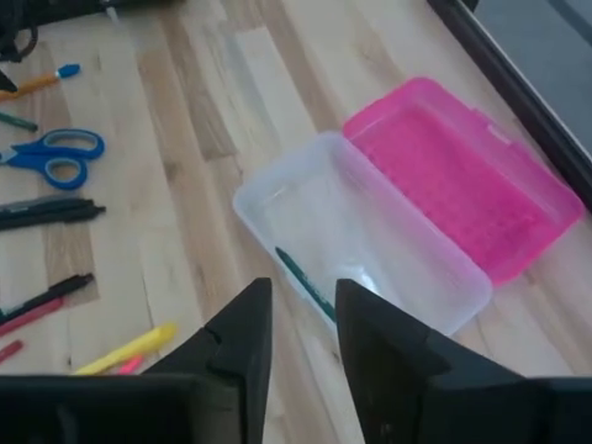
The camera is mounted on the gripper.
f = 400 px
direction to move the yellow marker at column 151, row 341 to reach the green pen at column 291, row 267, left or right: right
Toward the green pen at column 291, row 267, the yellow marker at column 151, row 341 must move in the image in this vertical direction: up.
